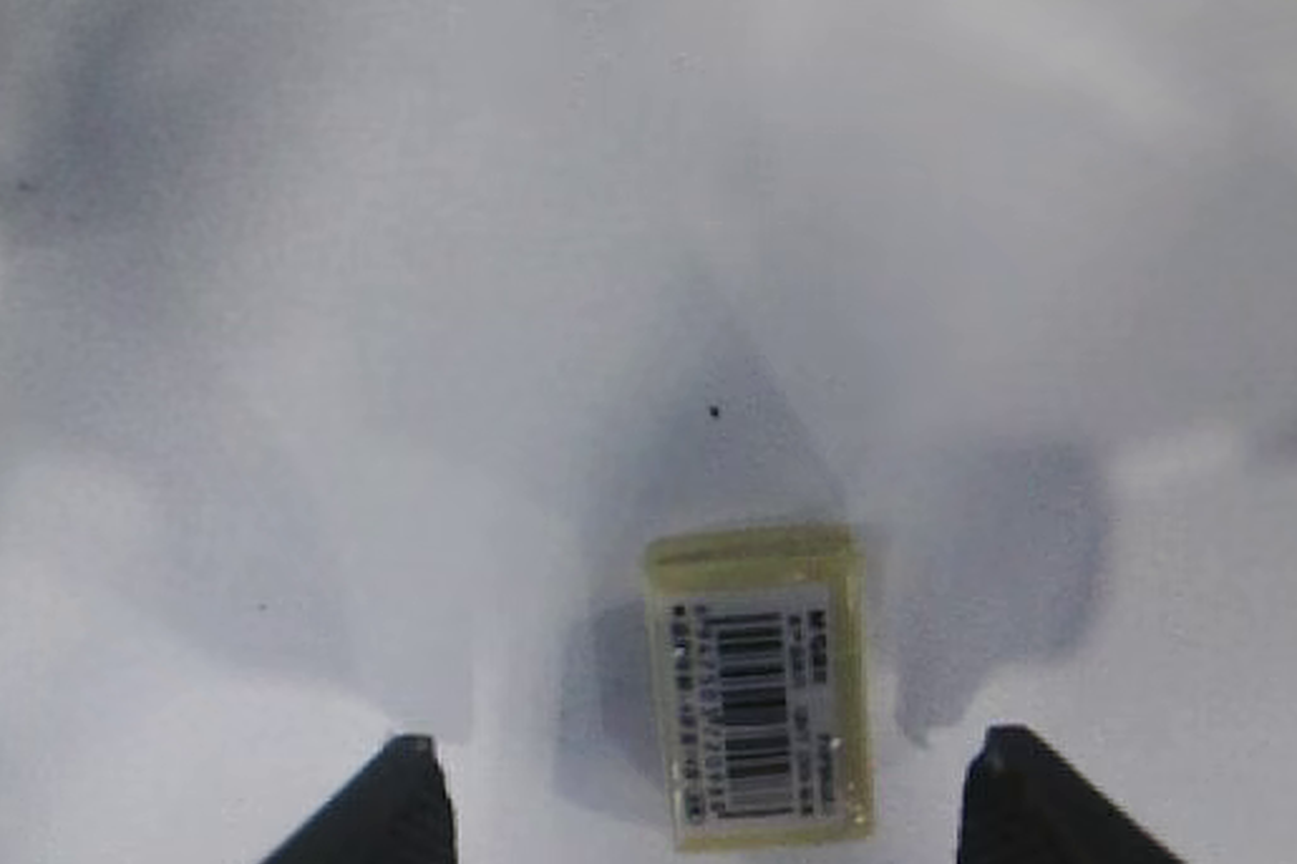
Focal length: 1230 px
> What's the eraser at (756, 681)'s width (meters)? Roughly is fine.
0.02
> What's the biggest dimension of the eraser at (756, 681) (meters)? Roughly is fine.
0.03
